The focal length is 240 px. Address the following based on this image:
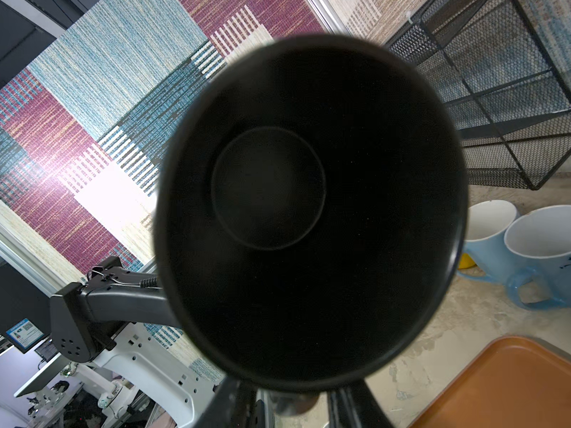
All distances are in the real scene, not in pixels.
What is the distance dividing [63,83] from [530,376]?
3.416 feet

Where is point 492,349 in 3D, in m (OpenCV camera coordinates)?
(0.273, 0.168, 0.311)

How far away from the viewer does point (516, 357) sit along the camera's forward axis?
29.2 cm

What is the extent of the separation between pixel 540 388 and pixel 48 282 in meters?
1.00

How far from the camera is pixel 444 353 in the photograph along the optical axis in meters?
0.36

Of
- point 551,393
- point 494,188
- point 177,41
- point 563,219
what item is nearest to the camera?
point 551,393

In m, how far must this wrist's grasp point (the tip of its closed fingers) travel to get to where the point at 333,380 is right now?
0.04

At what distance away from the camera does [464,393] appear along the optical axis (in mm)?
305

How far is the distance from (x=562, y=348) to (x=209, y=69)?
839 mm

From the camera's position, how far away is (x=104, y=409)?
1125 millimetres

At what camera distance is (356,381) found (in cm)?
6.3

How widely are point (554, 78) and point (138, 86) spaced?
866mm

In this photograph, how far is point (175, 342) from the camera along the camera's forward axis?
2.481 feet

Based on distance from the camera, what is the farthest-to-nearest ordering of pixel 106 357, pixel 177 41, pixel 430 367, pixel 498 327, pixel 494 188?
pixel 177 41, pixel 494 188, pixel 106 357, pixel 430 367, pixel 498 327

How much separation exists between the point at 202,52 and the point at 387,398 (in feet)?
2.72

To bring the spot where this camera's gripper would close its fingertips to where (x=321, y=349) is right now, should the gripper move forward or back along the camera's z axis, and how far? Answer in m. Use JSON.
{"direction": "back", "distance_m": 0.025}

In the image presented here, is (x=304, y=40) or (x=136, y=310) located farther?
(x=136, y=310)

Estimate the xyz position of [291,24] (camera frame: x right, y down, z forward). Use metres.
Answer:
(0.017, -0.504, 0.675)

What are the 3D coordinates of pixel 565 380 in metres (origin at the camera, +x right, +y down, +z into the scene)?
(0.299, 0.166, 0.249)

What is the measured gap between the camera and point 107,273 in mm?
391

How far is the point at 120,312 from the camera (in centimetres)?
35.9

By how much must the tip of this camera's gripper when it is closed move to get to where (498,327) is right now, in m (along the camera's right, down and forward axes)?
(0.299, 0.101, 0.236)

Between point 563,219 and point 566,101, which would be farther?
point 566,101

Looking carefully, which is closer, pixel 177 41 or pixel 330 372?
pixel 330 372

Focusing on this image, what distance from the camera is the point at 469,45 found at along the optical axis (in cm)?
43.9

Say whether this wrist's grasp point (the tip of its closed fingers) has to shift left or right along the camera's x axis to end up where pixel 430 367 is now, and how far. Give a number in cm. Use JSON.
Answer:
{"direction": "right", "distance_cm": 21.7}

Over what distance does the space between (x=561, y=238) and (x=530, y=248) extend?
0.03 meters
